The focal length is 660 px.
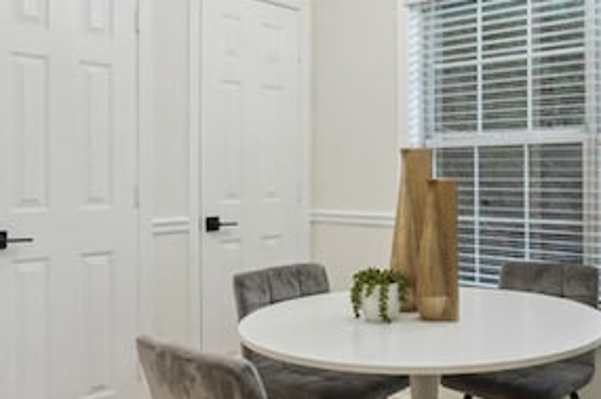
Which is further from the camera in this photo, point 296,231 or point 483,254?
point 296,231

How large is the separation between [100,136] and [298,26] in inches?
52.9

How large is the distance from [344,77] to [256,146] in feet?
2.10

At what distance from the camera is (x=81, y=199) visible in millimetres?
3089

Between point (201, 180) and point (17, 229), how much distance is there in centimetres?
86

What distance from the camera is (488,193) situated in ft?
10.5

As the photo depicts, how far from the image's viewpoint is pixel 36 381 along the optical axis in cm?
299

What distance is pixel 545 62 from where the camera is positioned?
2918 mm

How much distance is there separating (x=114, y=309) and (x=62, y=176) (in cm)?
64

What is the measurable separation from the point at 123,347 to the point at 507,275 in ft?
5.78

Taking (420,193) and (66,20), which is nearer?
(420,193)

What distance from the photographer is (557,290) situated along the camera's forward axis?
8.48 feet

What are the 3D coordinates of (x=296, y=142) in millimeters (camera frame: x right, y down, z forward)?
(-5, -331, 3887)

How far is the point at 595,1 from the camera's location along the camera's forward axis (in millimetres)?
2691

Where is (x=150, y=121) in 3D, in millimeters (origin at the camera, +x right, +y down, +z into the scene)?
(-669, -368, 3266)

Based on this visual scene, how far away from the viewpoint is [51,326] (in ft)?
9.95

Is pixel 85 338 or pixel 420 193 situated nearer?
pixel 420 193

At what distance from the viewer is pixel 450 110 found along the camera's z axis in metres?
3.38

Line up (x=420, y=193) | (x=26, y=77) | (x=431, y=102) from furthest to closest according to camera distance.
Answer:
(x=431, y=102), (x=26, y=77), (x=420, y=193)

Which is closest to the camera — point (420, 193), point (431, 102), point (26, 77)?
point (420, 193)

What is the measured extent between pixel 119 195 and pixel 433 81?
1.64 m

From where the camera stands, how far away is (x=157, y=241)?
132 inches

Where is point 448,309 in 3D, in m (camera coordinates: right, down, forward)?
(0.45, 0.33, 1.99)
